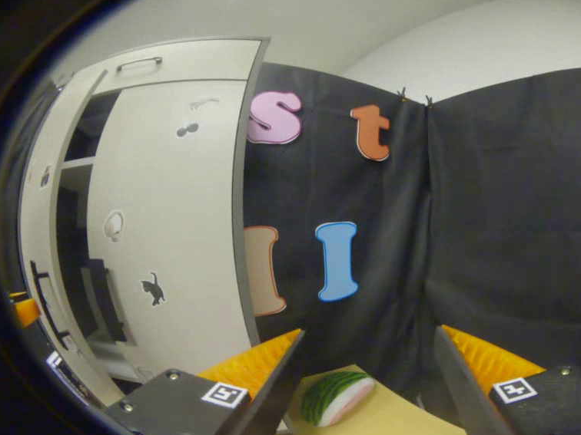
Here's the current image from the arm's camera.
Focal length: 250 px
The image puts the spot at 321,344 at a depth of 83.8 centimetres.
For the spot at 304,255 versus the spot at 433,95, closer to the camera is the spot at 304,255.
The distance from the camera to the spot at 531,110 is 50.5 centimetres.
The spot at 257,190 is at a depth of 79.6 centimetres.
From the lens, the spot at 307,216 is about 83.3 centimetres away.
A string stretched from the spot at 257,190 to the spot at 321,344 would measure 68.4 centimetres.
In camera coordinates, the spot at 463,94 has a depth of 81.0 centimetres.
